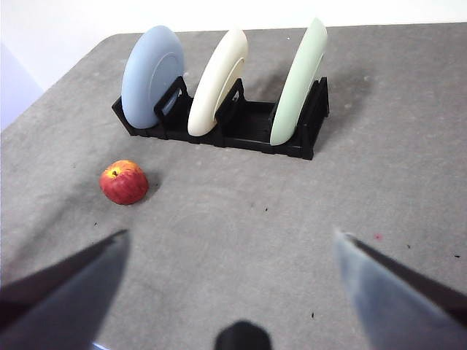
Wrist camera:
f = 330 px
Robot, how far forward along the gripper's axis is the apple from your fingertips? about 15.0 in
Before grasping the apple, does the gripper need to go left? (Y/N) Y
